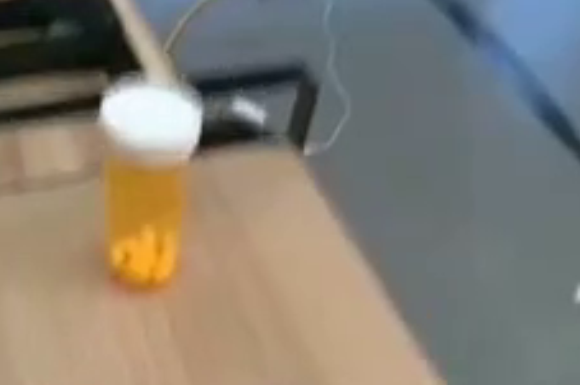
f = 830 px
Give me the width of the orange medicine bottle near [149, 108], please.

2.1 centimetres.

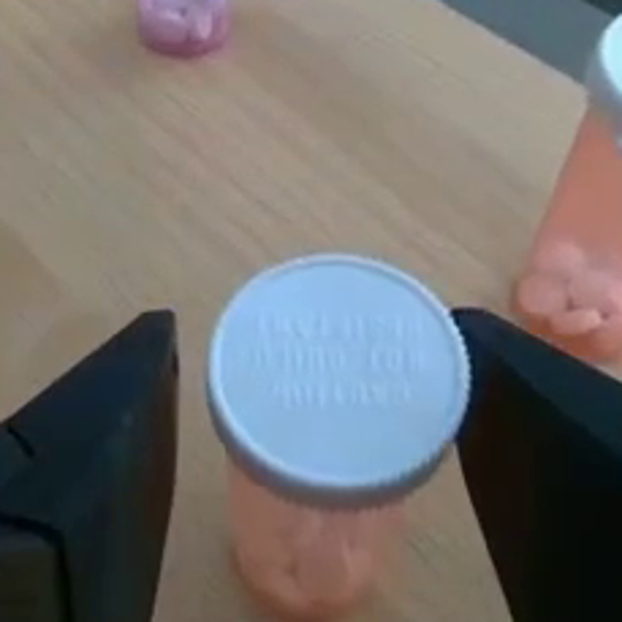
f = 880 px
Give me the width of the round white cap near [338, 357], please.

2.5 centimetres.

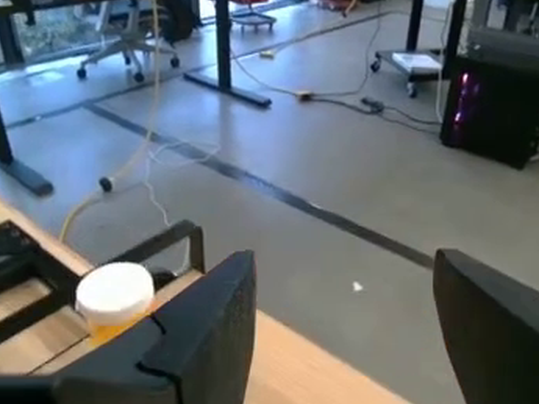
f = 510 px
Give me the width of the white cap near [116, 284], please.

2.6 centimetres.

